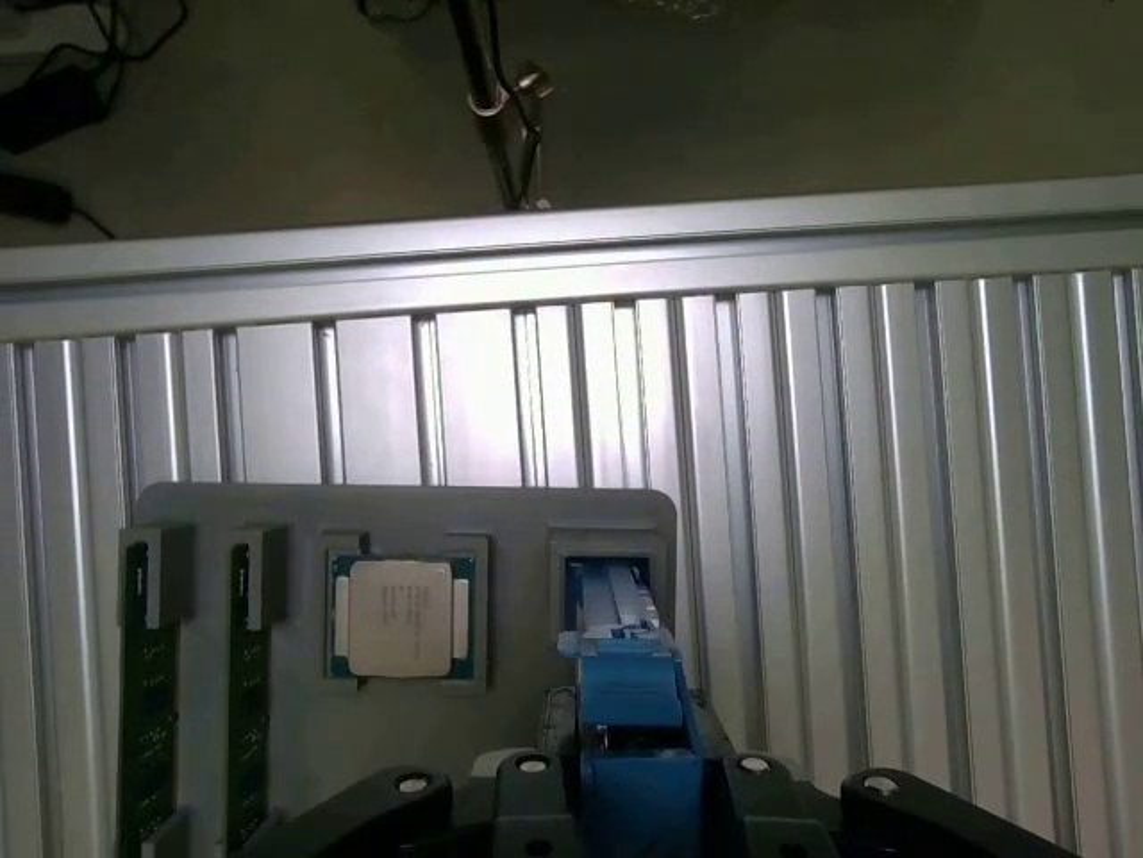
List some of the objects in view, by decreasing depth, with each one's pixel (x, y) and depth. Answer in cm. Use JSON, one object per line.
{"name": "black power adapter", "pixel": [52, 104], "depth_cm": 111.3}
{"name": "metal stand pole", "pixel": [486, 100], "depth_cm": 43.9}
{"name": "gray plastic tray", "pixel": [325, 735], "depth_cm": 26.1}
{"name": "green RAM module", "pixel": [249, 649], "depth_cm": 24.7}
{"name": "green RAM module", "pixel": [149, 655], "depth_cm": 24.6}

